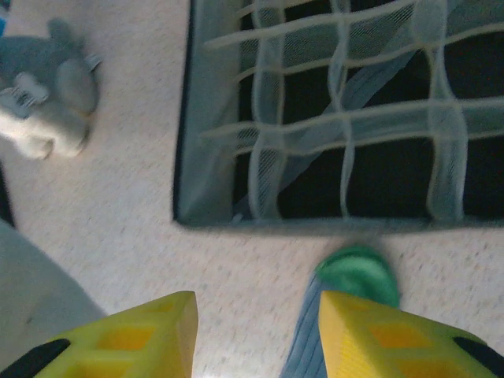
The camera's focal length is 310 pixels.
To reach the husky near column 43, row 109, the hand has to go left.
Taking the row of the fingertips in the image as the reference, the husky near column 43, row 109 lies above it.
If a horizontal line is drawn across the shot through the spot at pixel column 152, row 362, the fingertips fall above it.
